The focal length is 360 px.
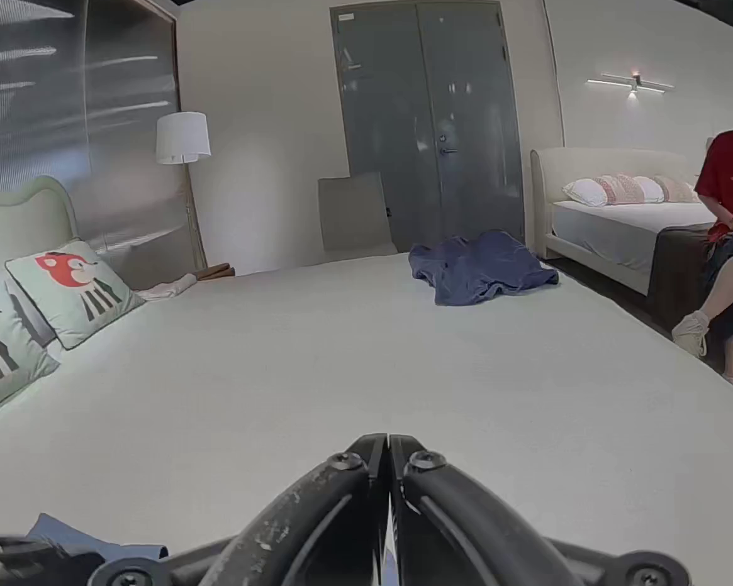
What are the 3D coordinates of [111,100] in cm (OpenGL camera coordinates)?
(-164.9, 121.2, -170.1)

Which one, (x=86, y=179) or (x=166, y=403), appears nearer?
(x=166, y=403)

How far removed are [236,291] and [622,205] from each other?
2504 millimetres

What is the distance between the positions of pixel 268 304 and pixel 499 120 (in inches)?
101.69

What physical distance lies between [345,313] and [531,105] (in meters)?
2.782

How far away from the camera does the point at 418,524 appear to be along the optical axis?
74mm

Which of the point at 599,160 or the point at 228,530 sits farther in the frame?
the point at 599,160

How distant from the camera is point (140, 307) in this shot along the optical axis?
1.173 metres

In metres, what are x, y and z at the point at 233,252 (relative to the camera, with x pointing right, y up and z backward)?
(-1.131, 0.341, -2.893)

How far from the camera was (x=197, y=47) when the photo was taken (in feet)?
7.877

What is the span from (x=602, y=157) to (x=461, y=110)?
4.195 feet

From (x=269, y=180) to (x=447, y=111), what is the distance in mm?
1543

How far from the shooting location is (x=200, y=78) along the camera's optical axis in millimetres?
2484

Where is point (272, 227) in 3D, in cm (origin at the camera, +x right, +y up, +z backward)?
(-77.7, 53.6, -284.7)

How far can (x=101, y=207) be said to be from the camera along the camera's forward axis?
65.96 inches

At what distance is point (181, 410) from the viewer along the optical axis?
51.0cm

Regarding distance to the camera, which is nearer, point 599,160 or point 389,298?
point 389,298

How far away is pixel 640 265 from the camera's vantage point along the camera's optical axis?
59.14 inches

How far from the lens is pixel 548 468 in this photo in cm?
31.0

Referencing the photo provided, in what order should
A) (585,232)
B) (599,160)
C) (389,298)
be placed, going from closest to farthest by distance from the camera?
(389,298)
(585,232)
(599,160)

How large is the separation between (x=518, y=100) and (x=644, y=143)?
1393 millimetres

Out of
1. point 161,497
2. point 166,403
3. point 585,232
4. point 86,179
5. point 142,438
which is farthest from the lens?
point 585,232

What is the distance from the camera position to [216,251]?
9.445 feet
